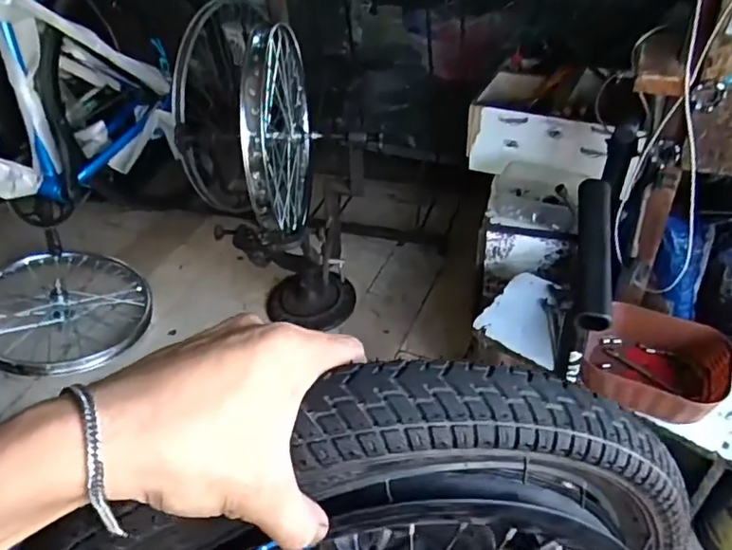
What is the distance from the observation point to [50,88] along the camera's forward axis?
1.335 meters

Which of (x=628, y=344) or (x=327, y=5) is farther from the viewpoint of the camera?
(x=327, y=5)

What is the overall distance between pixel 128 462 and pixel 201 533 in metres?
0.080

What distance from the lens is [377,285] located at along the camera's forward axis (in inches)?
57.24

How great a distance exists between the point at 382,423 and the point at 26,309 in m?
1.379

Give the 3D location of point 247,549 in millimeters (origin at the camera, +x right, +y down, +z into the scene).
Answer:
(-56, 128, 269)

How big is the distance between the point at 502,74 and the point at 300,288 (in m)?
0.685

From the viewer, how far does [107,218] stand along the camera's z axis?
5.847 feet

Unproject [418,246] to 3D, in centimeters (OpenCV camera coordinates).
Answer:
(14.2, -7.8, 155.8)

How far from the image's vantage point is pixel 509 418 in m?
0.248

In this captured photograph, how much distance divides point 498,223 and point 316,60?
2.520ft

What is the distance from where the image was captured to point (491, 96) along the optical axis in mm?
1307

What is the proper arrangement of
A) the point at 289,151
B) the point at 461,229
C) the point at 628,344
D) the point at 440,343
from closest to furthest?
the point at 628,344, the point at 289,151, the point at 440,343, the point at 461,229

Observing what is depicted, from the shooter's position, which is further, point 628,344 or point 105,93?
point 105,93

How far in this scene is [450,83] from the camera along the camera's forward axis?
1.678 m

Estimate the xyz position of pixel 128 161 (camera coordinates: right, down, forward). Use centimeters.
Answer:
(-62.6, -29.9, 151.9)

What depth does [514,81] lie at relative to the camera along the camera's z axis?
127.3 centimetres

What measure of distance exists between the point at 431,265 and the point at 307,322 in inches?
14.09

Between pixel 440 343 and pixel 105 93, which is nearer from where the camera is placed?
pixel 440 343

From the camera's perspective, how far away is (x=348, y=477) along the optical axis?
25.3 cm

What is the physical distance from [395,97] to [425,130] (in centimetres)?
14.8

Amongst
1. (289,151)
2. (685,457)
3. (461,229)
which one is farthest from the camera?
(461,229)

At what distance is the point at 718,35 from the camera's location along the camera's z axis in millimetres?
681
